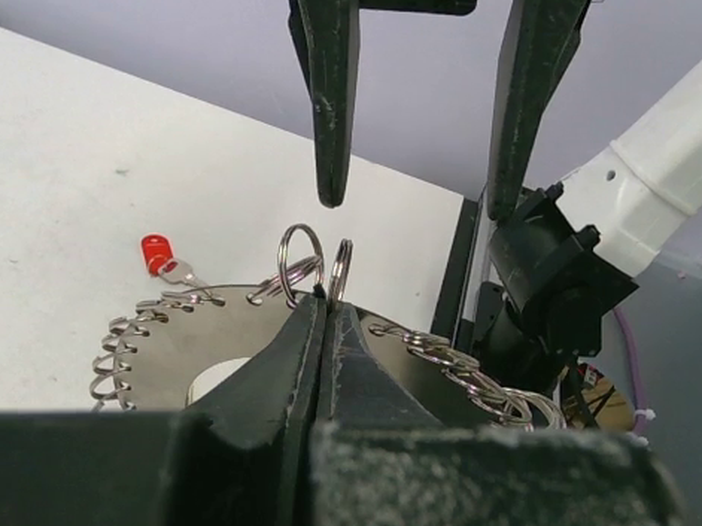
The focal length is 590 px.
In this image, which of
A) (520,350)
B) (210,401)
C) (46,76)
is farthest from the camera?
(46,76)

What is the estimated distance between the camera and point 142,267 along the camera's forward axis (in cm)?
46.2

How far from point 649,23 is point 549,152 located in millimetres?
163

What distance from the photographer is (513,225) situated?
394 millimetres

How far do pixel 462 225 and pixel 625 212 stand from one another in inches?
11.44

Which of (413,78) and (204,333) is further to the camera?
(413,78)

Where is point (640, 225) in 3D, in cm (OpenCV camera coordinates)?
(16.8, -2.2, 33.9)

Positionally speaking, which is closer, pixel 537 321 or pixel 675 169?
pixel 675 169

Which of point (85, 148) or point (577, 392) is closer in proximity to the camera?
point (577, 392)

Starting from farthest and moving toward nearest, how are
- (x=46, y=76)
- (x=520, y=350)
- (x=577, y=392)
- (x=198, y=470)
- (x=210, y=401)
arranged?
(x=46, y=76) > (x=577, y=392) > (x=520, y=350) > (x=210, y=401) > (x=198, y=470)

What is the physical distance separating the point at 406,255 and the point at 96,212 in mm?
279

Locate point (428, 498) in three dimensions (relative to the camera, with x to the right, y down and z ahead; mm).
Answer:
(4, 12, 31)

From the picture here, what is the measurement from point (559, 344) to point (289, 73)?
0.466 meters

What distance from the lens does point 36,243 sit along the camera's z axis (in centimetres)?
45.2

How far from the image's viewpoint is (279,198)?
57.5 cm

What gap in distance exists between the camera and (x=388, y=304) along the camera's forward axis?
498mm

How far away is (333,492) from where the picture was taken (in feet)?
0.104

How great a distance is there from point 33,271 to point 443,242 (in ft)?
1.198

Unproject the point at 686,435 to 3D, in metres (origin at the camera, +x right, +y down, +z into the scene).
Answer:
(0.268, 0.138, 0.468)

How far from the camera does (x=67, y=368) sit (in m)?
0.378

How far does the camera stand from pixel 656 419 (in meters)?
0.474

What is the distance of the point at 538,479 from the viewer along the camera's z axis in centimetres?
3.2

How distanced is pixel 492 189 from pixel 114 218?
1.381ft
